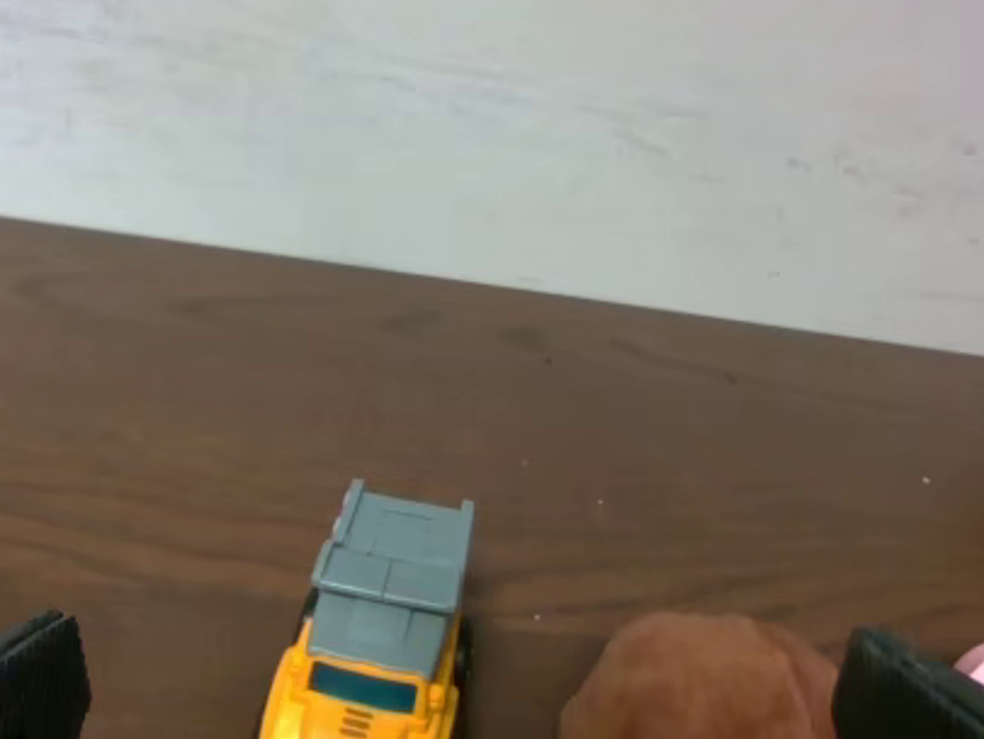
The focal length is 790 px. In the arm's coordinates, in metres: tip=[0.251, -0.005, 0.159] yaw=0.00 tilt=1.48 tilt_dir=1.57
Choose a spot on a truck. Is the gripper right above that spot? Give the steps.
Truck: at (360, 735)
Where the gripper would land: below the picture
Gap right in the picture ≈ -0.013 m
Gap up in the picture ≈ 0.082 m
Picture right, in the arm's axes = (cos(yaw), sin(yaw)) = (cos(0.00), sin(0.00)) = (1.000, 0.000)
Picture up, in the arm's axes = (-sin(yaw), cos(yaw)) = (0.000, 1.000)
Move = gap right × picture right + gap up × picture up = -0.013 × (1.000, 0.000) + 0.082 × (0.000, 1.000) = (-0.013, 0.082) m
Goal = tip + move = (0.251, -0.005) + (-0.013, 0.082) = (0.238, 0.077) m
Length of the move = √((-0.013)² + 0.082²) = 0.083 m
Lined up (within 0.02 m)? 0.083 ≥ 0.02, so no
